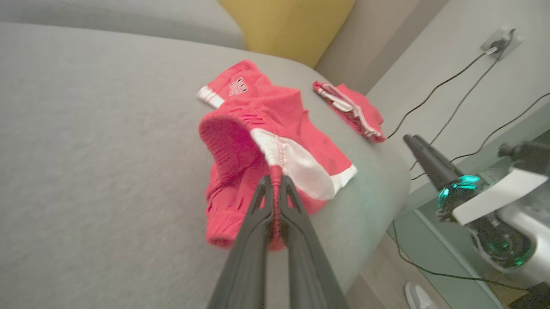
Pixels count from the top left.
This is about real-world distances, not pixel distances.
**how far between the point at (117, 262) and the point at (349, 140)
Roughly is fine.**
42 centimetres

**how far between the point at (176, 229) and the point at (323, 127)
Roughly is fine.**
32 centimetres

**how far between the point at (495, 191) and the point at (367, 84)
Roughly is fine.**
86 centimetres

